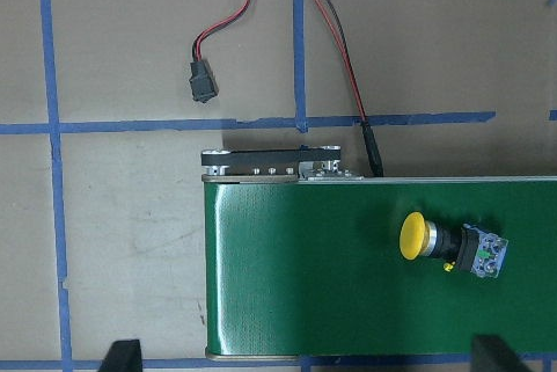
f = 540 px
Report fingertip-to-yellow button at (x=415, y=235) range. 29.6 centimetres
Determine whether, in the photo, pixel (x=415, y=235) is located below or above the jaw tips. above
